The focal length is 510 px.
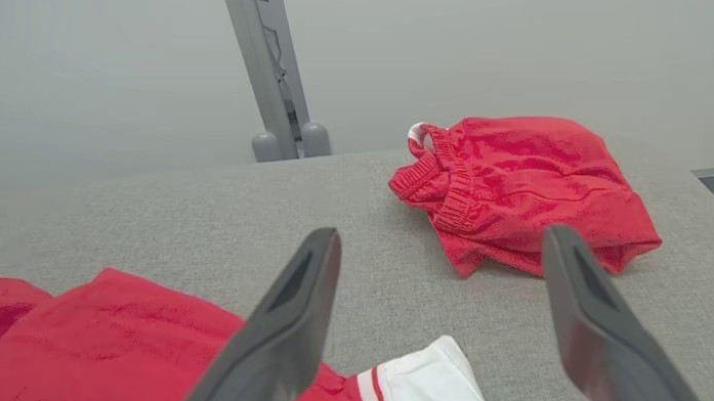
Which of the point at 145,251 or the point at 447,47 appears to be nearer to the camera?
the point at 145,251

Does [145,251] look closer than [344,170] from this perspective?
Yes

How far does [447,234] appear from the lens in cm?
32.5

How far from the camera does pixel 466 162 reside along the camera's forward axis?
14.31 inches

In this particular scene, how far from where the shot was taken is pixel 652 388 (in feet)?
0.211

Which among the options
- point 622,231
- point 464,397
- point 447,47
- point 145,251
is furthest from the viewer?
point 447,47

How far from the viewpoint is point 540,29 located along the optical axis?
2.214 feet

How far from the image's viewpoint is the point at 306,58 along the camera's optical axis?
28.31 inches

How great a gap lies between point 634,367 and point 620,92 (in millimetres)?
791

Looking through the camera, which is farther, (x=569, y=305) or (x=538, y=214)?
(x=538, y=214)

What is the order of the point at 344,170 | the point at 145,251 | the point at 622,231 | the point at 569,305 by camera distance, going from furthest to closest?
the point at 344,170 > the point at 145,251 > the point at 622,231 > the point at 569,305

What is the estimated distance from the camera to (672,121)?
2.521 feet

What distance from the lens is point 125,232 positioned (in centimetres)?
42.7

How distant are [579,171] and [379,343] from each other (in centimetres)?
17.6

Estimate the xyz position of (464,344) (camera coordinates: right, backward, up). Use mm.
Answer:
(62, -295, -83)

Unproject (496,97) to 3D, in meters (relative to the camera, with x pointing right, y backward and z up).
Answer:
(0.213, -0.750, 0.156)

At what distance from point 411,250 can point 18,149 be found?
0.687 metres

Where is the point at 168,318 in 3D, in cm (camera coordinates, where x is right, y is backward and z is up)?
(-10.5, -31.1, -6.6)

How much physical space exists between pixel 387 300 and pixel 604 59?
0.579 metres

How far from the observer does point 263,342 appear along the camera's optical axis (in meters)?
0.081

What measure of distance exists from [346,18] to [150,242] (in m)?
0.409

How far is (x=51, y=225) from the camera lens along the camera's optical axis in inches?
17.78

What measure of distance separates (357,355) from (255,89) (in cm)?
52.4
